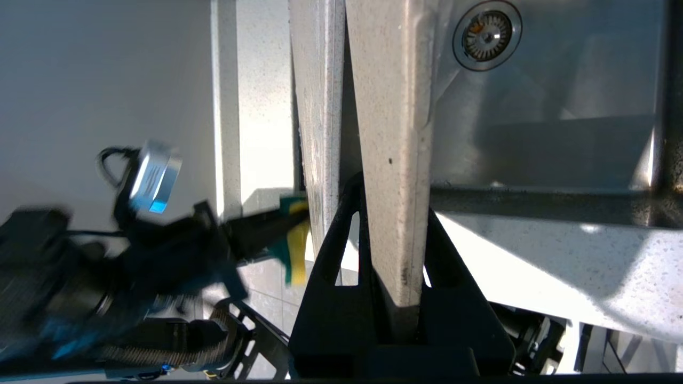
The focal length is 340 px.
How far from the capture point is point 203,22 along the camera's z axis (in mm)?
704

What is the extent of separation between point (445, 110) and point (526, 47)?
15.5cm

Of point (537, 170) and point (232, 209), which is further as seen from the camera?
point (232, 209)

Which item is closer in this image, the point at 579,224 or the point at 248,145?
the point at 579,224

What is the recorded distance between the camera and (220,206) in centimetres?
71.6

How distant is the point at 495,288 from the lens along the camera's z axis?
0.378 meters

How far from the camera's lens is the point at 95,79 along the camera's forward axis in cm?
57.3

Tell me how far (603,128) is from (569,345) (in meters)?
0.672

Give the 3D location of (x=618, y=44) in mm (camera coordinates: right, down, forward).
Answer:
(371, -199, 449)

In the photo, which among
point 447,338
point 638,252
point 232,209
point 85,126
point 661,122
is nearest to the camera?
point 447,338

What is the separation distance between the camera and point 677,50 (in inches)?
16.52

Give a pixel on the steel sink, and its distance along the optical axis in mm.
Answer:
[560, 133], 494 mm

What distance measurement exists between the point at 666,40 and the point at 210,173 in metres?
0.760

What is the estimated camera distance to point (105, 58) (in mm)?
584

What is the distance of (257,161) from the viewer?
71.3 centimetres

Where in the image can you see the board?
(395, 106)

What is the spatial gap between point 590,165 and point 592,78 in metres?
0.121

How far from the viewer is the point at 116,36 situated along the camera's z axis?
0.594 meters

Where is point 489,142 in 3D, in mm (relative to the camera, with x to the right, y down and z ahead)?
(245, -83, 563)
